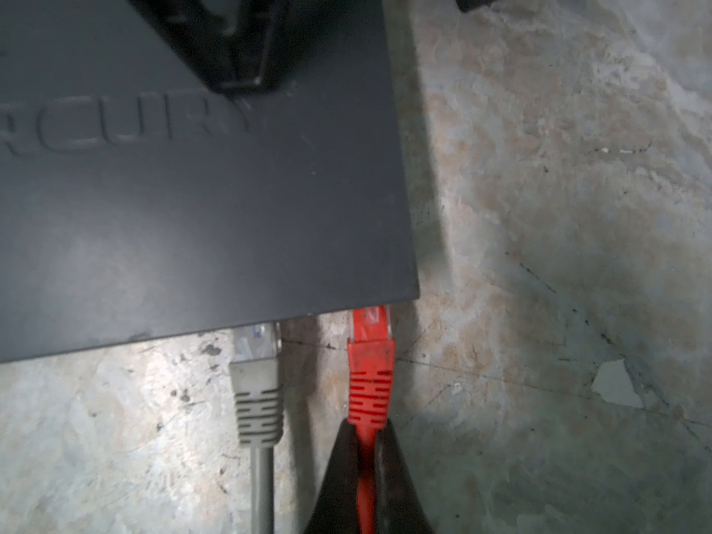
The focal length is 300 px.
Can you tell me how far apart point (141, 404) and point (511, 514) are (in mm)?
126

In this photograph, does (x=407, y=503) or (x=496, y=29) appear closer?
(x=407, y=503)

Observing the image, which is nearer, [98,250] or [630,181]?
[98,250]

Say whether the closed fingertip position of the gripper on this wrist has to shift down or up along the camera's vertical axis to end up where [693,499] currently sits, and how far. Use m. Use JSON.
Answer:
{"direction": "down", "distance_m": 0.031}

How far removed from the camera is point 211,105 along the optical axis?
0.079 meters

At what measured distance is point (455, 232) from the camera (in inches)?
4.08

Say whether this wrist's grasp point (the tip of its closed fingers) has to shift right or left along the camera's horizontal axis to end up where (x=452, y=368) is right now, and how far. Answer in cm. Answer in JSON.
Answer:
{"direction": "right", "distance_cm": 3.1}

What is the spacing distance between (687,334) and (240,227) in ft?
0.523

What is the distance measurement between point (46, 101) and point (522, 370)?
155mm

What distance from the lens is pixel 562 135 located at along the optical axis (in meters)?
0.107

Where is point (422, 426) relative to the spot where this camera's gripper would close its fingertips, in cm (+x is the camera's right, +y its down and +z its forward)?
(2.1, 0.1, 0.6)

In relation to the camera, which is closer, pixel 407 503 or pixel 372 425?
pixel 407 503

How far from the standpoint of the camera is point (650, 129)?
0.110 metres

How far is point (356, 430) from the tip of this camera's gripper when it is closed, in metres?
0.012

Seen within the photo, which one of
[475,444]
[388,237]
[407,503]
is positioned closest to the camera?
[407,503]

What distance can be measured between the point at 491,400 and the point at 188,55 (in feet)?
0.413

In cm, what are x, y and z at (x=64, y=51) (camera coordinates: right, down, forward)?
(-7.3, -5.0, 7.7)

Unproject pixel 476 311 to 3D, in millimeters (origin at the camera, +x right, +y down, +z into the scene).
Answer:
(42, 14, 103)

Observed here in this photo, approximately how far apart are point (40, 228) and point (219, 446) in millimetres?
74

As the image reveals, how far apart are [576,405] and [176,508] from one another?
0.446 ft

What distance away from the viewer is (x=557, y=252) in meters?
0.106

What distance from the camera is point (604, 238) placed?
0.107 meters

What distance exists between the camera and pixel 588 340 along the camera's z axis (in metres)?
0.106

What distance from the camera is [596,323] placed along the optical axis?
0.106 meters

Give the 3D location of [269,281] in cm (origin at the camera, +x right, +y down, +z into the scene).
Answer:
(-2.2, 0.4, 7.9)

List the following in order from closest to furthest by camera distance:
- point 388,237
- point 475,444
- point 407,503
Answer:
point 407,503
point 388,237
point 475,444

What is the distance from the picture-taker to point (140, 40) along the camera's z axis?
0.077 m
